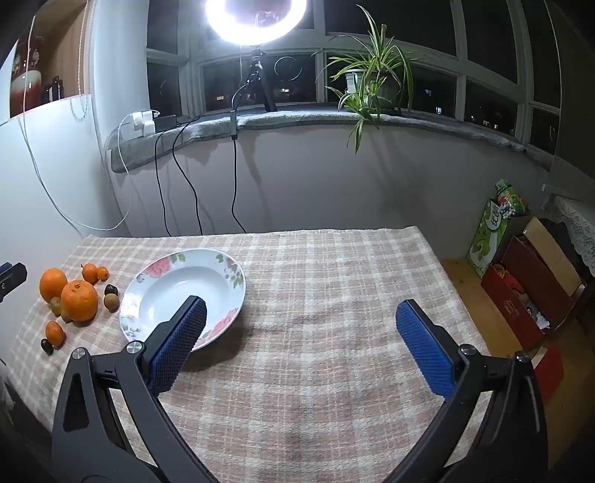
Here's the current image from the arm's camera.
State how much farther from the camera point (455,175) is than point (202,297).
9.0 in

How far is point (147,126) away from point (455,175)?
32.8 in

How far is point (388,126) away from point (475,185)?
13.2 in

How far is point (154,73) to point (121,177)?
23.9 in

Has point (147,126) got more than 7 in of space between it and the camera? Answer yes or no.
yes

